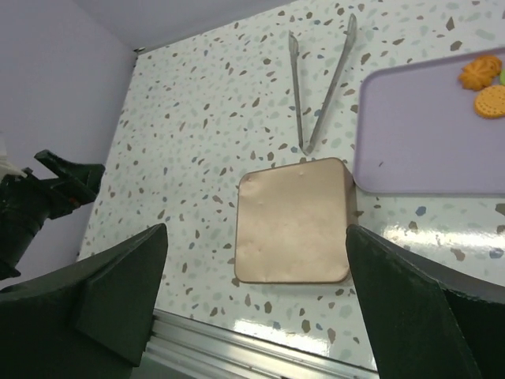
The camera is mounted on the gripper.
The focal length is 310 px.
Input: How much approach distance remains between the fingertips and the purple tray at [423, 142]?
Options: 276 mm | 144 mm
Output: 276 mm
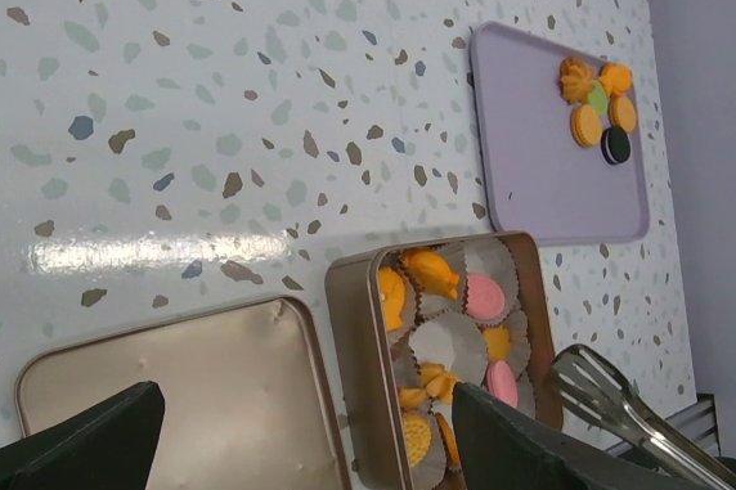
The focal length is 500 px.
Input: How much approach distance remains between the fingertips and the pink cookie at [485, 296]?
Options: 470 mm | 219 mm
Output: 219 mm
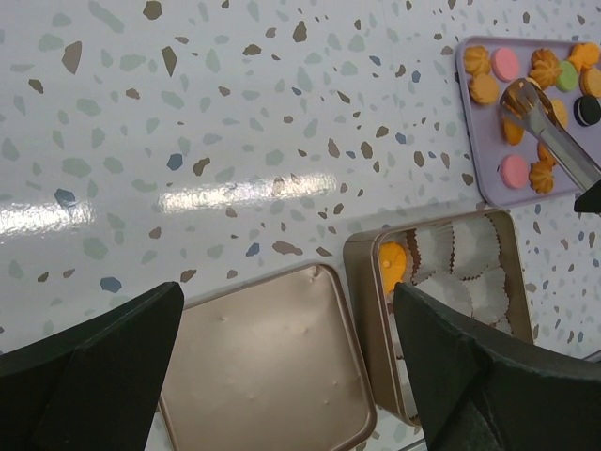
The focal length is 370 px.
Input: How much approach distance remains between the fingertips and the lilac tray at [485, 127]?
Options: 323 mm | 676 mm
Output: 323 mm
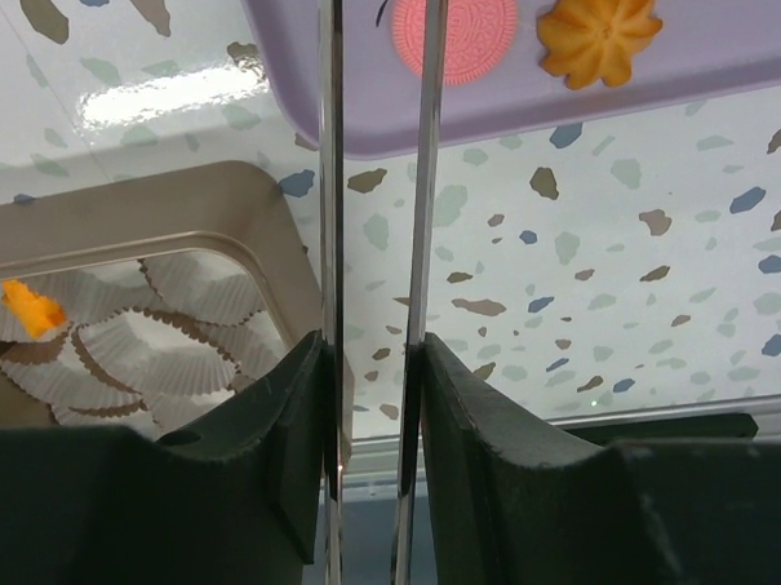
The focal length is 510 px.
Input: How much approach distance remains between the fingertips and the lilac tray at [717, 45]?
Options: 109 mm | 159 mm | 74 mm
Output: 109 mm
